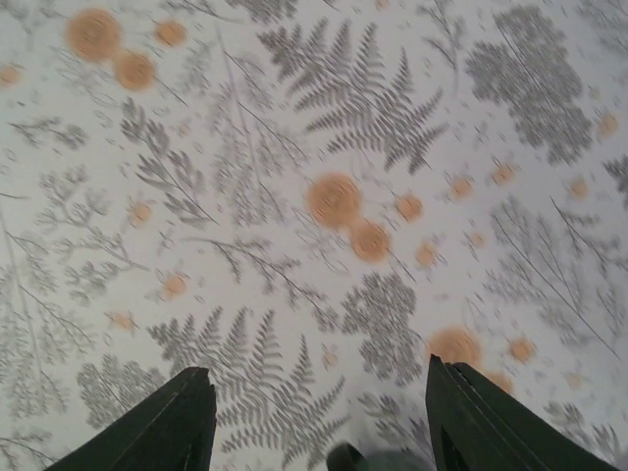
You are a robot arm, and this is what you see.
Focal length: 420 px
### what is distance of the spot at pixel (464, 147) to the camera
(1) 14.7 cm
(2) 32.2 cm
2

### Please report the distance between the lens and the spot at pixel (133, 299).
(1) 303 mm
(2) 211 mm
1

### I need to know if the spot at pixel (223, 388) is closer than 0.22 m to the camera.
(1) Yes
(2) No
2

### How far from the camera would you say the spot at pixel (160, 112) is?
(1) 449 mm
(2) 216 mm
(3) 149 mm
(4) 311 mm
4

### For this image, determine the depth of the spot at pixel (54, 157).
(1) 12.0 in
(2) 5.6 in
1

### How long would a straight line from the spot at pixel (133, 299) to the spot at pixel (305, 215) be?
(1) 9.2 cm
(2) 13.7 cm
2

